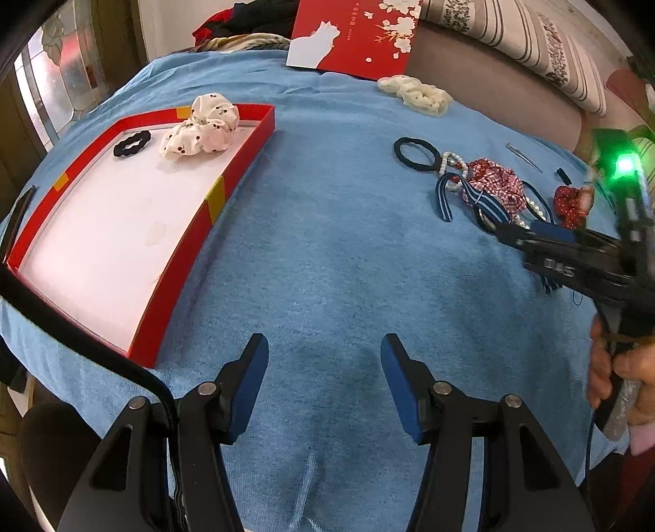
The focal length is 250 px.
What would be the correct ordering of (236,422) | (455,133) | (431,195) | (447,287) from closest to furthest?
1. (236,422)
2. (447,287)
3. (431,195)
4. (455,133)

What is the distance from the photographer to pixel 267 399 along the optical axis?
0.12 meters

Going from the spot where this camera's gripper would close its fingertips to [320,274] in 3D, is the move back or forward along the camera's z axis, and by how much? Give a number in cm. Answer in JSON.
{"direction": "forward", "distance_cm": 2.9}

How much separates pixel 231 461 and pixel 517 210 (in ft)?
1.06

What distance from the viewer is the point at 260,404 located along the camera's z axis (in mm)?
118

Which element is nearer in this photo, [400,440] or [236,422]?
[236,422]

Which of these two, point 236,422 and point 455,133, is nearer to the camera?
point 236,422

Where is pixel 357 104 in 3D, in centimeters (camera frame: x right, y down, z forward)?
(4.4, -23.5, 29.0)

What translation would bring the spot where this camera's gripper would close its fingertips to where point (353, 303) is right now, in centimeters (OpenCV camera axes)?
(1.7, -1.6, 2.2)

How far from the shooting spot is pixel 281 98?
0.28 m

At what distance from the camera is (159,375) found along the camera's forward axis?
0.12 m

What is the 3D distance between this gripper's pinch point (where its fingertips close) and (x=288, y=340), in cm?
2.2

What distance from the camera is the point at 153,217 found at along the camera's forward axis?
16.7 centimetres

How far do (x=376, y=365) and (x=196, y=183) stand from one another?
0.650ft

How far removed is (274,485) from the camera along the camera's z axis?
97 millimetres

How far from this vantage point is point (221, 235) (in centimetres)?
16.8

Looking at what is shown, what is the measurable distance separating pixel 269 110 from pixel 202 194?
0.361 ft

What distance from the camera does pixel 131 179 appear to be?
187mm

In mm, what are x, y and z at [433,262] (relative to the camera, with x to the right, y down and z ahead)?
(81, -8, 177)

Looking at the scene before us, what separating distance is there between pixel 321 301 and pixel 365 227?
0.07 metres

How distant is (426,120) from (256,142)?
0.843ft

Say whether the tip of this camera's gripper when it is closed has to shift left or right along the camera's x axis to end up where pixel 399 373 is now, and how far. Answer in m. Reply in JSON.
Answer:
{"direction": "right", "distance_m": 0.028}

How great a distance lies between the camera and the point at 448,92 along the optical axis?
41.5 centimetres

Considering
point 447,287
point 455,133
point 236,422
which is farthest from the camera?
point 455,133

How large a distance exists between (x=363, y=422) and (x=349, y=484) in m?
0.04

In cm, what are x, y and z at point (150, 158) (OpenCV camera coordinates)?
(-19.1, -12.5, 20.3)

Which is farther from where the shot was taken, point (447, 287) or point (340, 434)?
point (447, 287)
